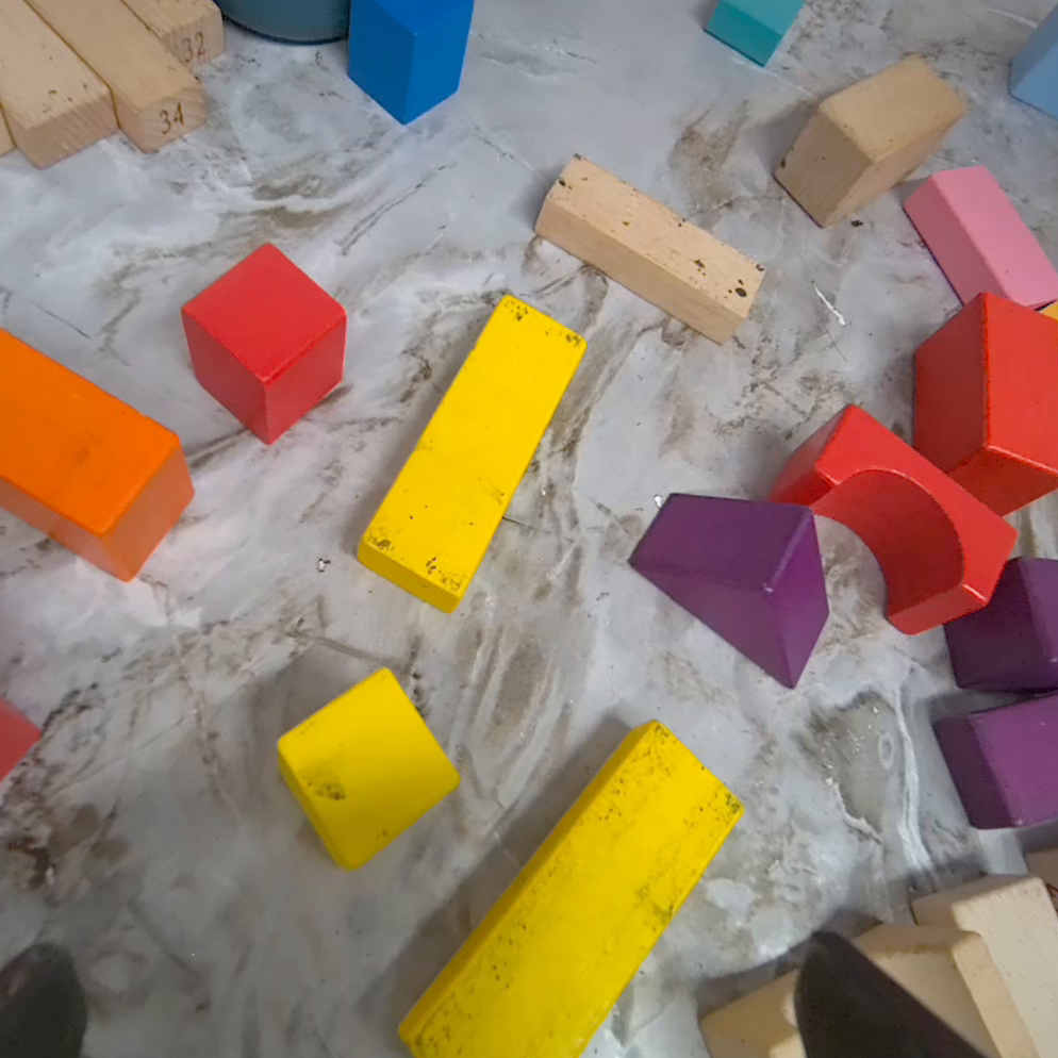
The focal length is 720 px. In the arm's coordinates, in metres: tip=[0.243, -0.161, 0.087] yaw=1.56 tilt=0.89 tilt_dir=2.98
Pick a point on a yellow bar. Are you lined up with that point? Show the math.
Yellow bar: at (497, 1030)
Where the gripper would land, going straight down: (380, 942)
Offset right in the image ≈ 0.023 m
Offset up in the image ≈ -0.015 m
Image right, in the arm's axes = (cos(yaw), sin(yaw)) = (cos(1.56), sin(1.56)) = (0.011, 1.000)
Image up, in the arm's axes = (-sin(yaw), cos(yaw)) = (-1.000, 0.011)
Move = offset right * image right + offset up * image up = 0.023 * (0.011, 1.000) + (-0.015) * (-1.000, 0.011) = (0.015, 0.023) m
Goal = tip + move = (0.243, -0.161) + (0.015, 0.023) = (0.258, -0.138) m
Length of the move = sqrt(0.015^2 + 0.023^2) = 0.027 m
Lined up (within 0.02 m)? 0.027 >= 0.02, so no
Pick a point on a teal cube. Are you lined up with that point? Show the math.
Teal cube: at (760, 5)
Where the gripper would land, going straight down: (380, 942)
Offset right in the image ≈ 0.138 m
Offset up in the image ≈ 0.311 m
Image right, in the arm's axes = (cos(yaw), sin(yaw)) = (cos(1.56), sin(1.56)) = (0.011, 1.000)
Image up, in the arm's axes = (-sin(yaw), cos(yaw)) = (-1.000, 0.011)
Move = offset right * image right + offset up * image up = 0.138 * (0.011, 1.000) + 0.311 * (-1.000, 0.011) = (-0.309, 0.141) m
Goal = tip + move = (0.243, -0.161) + (-0.309, 0.141) = (-0.066, -0.020) m
Length of the move = sqrt((-0.309)^2 + 0.141^2) = 0.340 m
Lined up (within 0.02 m)? 0.340 >= 0.02, so no
